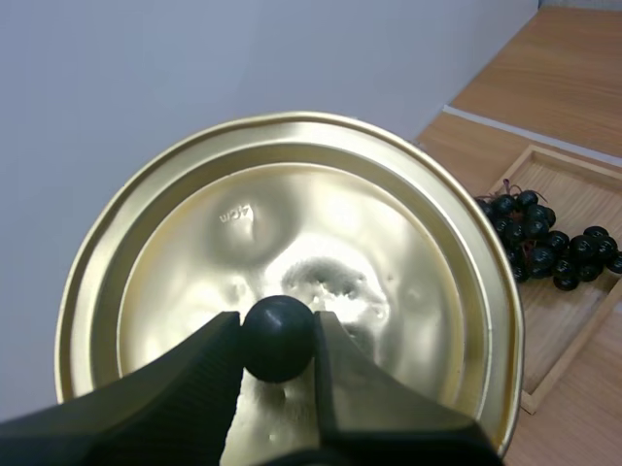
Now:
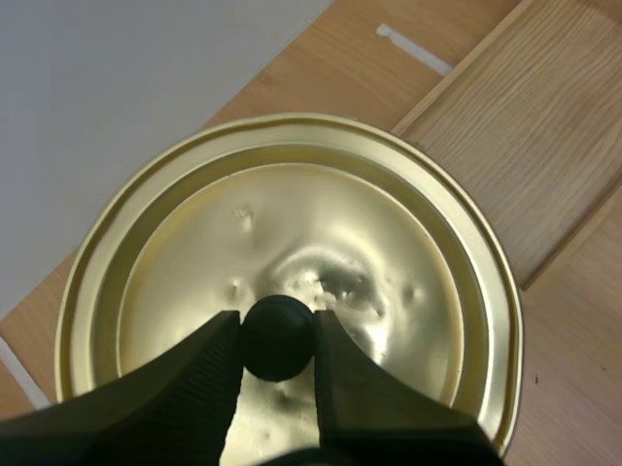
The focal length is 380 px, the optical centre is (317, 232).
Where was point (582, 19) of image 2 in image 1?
[554, 181]
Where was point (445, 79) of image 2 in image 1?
hidden
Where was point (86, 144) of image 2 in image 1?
hidden
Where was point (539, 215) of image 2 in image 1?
[541, 331]
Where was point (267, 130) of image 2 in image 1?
moved
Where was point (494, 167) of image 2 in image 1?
hidden
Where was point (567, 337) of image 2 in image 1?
[584, 439]
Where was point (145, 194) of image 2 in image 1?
moved
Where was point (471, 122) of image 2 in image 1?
hidden
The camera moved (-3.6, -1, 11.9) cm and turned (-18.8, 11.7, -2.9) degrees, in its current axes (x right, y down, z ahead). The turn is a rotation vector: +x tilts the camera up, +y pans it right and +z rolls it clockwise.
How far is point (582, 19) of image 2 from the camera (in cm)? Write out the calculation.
Match in image 1: (554, 181)
Lens distortion: small
Corrected for the turn = (554, 181) rotated by (18.8, -11.7, 2.9) degrees = (478, 66)
Disparity in x = 478 − 582 = -104 px
Pixels from centre = 478 − 317 = 161 px
Depth = (focal length × move right − pixels from centre × move ahead) / disparity = (380 × (-3.6) − 161 × 11.9) / (-104) = (-1368 − 1915.9) / (-104) = -3283.9 / (-104) = 31.6 cm
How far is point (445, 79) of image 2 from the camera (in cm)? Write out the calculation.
Match in image 1: hidden, so can't triangulate
Depth by eye ≈ 30.7 cm
